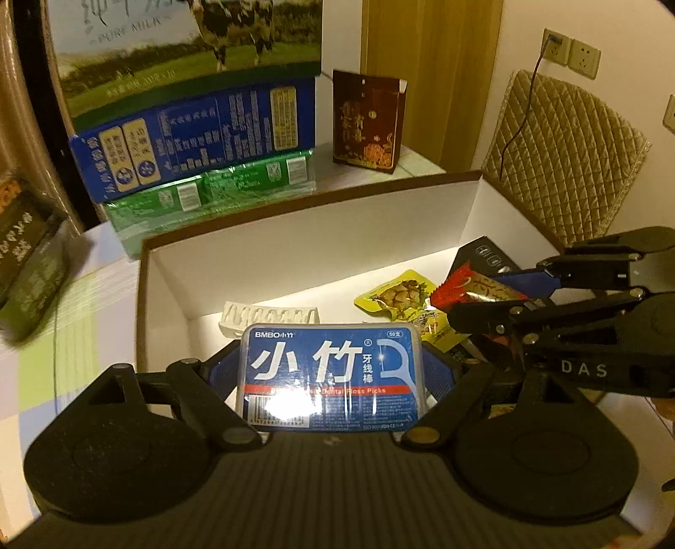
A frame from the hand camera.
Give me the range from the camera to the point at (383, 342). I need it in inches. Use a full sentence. The point at (383, 342) has a depth from the camera of 4.7 inches.
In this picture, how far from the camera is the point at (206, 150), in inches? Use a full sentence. The range from the camera to the point at (206, 150) is 12.1 inches.
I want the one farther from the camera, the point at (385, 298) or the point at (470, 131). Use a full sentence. Seen from the camera, of the point at (385, 298) and the point at (470, 131) the further one is the point at (470, 131).
